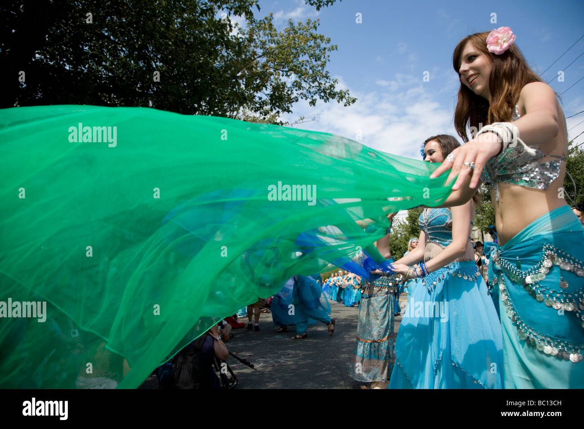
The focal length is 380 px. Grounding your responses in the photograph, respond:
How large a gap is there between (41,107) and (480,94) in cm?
225

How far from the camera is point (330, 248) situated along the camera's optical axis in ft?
7.06

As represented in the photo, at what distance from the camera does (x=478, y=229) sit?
1170 inches

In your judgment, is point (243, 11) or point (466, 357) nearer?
point (466, 357)

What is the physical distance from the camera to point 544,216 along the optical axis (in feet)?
5.44

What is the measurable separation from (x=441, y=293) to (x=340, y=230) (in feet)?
3.95

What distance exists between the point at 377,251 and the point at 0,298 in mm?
2158

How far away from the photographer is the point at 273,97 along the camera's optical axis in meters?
8.71

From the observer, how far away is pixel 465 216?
9.03ft

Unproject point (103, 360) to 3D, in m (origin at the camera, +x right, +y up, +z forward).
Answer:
(-0.84, -0.65, 1.70)

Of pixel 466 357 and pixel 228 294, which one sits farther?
pixel 466 357

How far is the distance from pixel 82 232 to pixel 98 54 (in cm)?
501

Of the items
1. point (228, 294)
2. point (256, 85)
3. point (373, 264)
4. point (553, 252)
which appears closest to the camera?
point (553, 252)

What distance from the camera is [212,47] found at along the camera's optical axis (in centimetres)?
636

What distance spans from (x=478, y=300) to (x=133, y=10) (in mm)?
6053

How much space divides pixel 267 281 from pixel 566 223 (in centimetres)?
142

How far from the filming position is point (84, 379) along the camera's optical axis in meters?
1.67

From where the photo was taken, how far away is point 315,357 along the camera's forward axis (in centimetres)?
635

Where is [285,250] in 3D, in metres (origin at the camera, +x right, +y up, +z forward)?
(-0.04, -0.19, 2.05)

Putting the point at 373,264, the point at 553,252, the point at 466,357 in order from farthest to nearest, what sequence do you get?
the point at 373,264 > the point at 466,357 > the point at 553,252

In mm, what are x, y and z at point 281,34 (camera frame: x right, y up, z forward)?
(-315, 5364, 11375)

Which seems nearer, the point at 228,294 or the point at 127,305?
the point at 127,305

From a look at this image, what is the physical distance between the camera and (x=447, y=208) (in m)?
3.12
